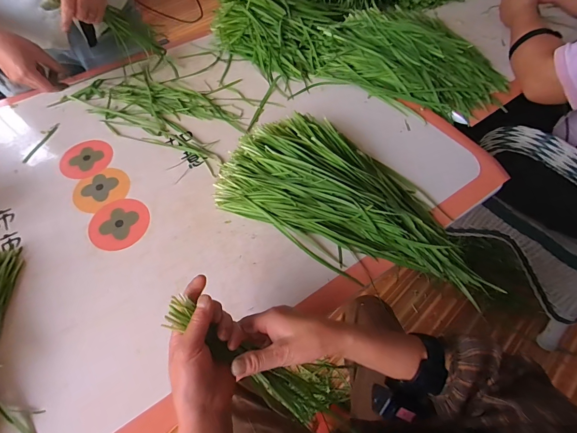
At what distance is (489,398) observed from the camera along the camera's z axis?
32.0 cm

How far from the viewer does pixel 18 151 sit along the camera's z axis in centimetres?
61.6

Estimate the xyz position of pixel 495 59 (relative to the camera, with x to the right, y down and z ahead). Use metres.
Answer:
(0.511, -0.388, 0.787)

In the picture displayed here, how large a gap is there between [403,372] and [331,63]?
62.2 cm

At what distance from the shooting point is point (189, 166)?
23.09 inches

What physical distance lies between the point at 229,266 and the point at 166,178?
8.60 inches

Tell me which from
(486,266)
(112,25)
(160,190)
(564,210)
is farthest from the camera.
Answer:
(486,266)

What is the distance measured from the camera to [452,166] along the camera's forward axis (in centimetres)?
57.2

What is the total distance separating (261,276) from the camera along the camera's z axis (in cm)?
46.6

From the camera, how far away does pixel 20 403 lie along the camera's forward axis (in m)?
0.38

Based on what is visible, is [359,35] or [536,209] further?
[536,209]

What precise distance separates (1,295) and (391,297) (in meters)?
1.08

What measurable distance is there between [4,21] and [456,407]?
37.32 inches

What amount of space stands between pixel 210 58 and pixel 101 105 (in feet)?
0.90

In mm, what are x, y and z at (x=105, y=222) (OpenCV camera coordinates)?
(-299, 9, 521)

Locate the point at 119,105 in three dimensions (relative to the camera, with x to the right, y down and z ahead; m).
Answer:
(-0.360, -0.236, 0.678)

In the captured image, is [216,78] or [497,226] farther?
[497,226]

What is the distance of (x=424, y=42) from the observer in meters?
0.68

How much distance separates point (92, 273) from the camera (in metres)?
0.47

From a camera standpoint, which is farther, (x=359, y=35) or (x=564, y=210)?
(x=564, y=210)

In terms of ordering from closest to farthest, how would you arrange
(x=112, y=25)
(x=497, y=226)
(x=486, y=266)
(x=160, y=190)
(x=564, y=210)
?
(x=160, y=190), (x=112, y=25), (x=564, y=210), (x=497, y=226), (x=486, y=266)

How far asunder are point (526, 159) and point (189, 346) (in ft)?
2.80

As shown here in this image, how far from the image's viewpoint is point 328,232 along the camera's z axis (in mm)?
491
